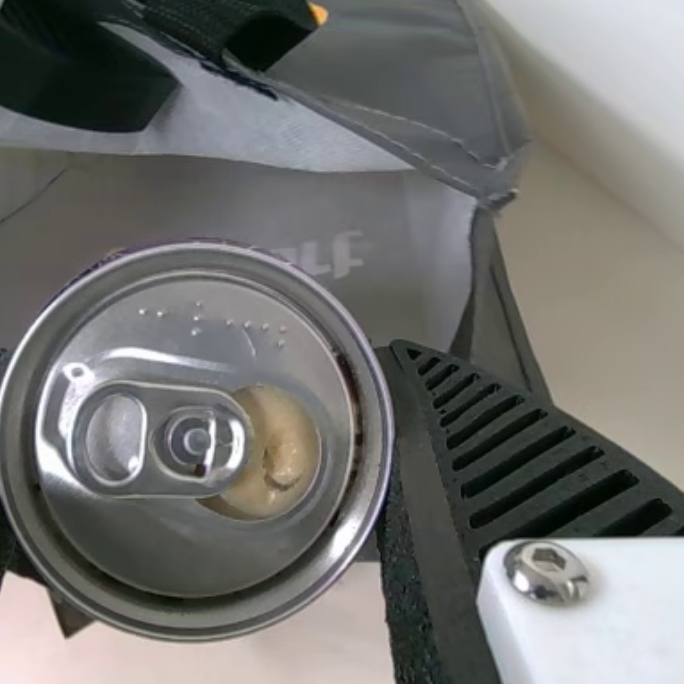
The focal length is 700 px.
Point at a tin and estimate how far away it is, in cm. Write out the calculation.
Position in the image: (191, 440)
Opposite edges: (192, 241), (192, 638)
Size in pixels = 638 - 241 = 397 px
True size ≈ 5.4 cm
Depth = focal length * true size / size in pixels = 700 * 5.4 / 397 = 9.5 cm
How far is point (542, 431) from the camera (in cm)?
8.9
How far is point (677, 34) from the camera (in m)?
0.35
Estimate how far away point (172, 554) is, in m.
0.10
